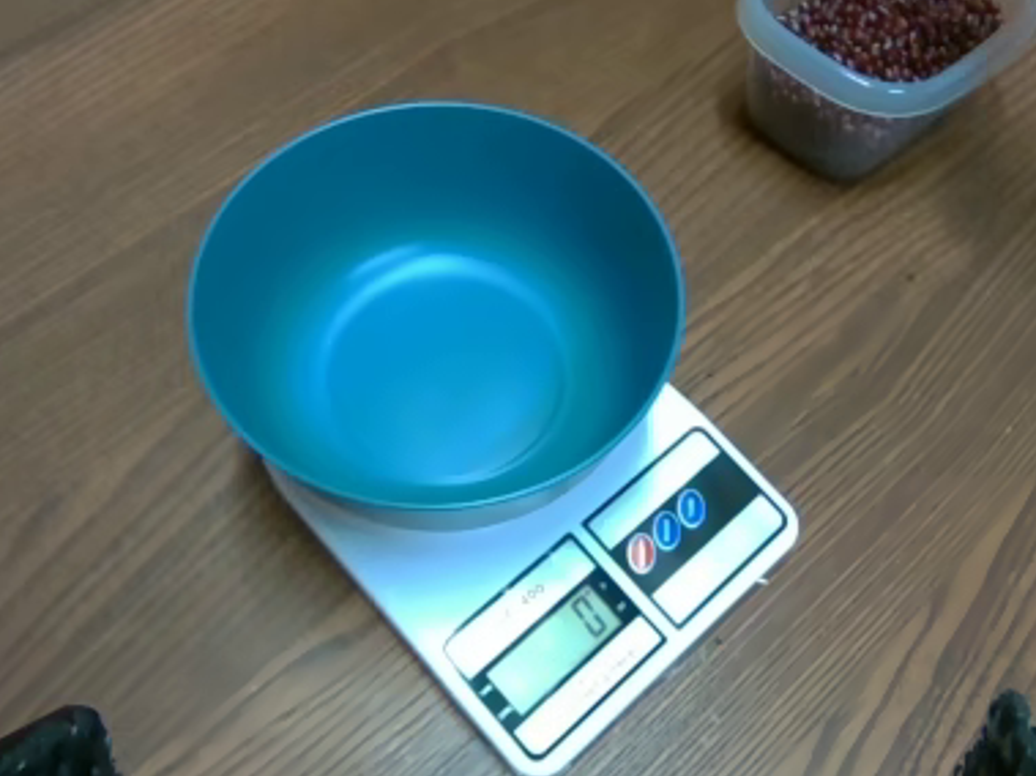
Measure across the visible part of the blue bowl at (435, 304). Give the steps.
Actual span ≈ 16.6 cm
Edges: (189, 307), (682, 307)
Span in pixels = 682 − 189 = 493 px
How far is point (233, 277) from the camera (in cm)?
31.8
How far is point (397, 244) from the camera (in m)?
0.37
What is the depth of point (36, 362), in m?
0.40
